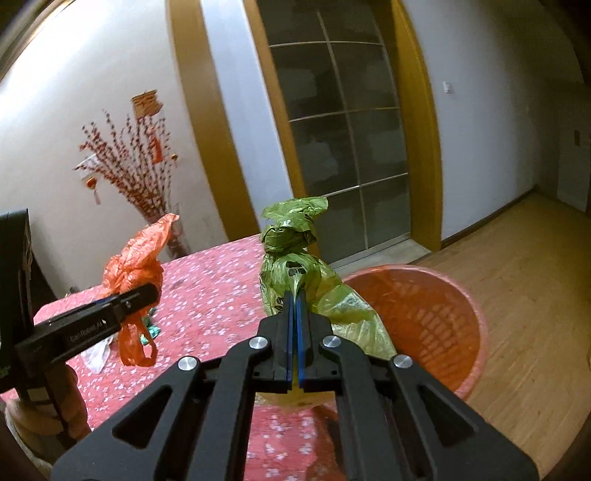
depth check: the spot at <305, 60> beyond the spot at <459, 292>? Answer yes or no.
Yes.
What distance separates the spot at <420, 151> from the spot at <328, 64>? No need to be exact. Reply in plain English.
Just about 83cm.
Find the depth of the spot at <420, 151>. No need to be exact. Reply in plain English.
Approximately 129cm.
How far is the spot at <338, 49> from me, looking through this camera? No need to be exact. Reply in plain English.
Estimated at 104cm.
